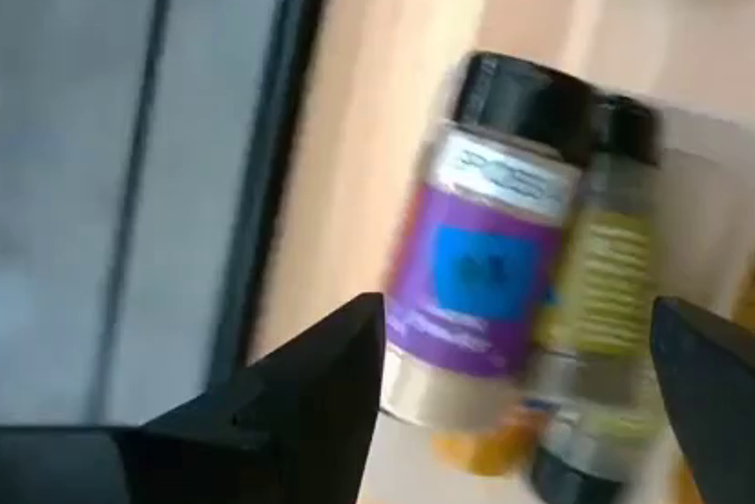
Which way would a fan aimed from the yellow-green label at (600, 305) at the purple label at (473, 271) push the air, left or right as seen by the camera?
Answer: left
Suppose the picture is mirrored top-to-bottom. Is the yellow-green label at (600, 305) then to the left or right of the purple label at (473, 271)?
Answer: right
